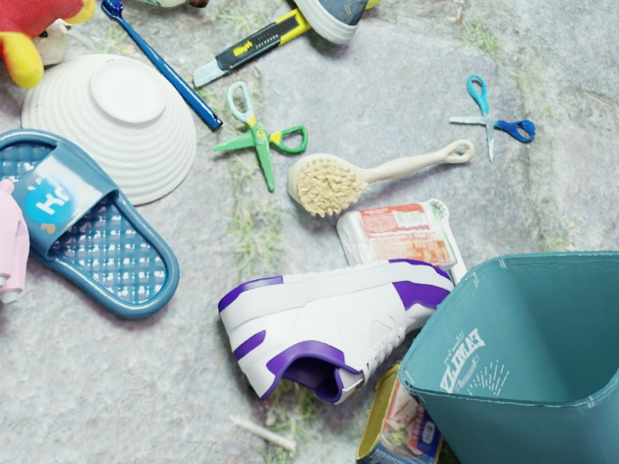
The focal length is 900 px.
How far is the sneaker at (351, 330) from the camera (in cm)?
83.1
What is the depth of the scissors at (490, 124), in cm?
111.9
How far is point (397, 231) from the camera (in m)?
0.922
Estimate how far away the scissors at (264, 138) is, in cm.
95.4
